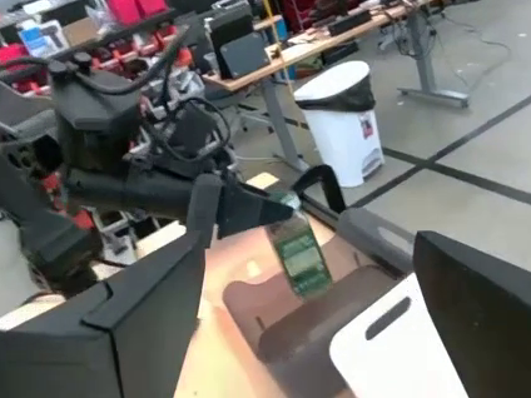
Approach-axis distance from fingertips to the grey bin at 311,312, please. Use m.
0.296 m
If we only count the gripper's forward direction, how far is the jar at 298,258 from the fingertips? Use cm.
25.3 cm
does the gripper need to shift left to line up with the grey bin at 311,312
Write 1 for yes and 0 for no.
0
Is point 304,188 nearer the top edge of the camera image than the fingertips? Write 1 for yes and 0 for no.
1
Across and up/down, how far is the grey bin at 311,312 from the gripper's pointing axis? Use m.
right by 0.039 m; down by 0.260 m
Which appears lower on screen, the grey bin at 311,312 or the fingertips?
the grey bin at 311,312
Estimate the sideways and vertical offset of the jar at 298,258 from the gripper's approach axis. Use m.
right by 0.019 m; down by 0.160 m
